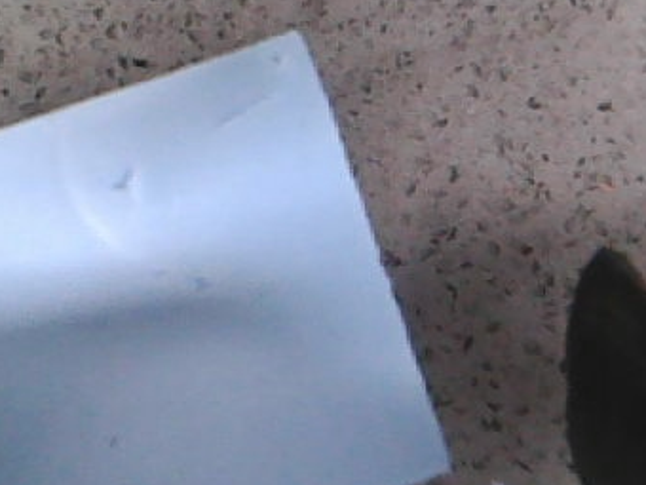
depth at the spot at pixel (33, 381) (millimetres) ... 115
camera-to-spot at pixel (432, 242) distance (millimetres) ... 181
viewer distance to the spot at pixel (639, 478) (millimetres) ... 92
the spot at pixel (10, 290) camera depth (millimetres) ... 115
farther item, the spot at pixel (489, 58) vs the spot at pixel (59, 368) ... spot at pixel (489, 58)
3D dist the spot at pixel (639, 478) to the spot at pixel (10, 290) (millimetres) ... 74
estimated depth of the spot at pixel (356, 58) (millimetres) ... 180
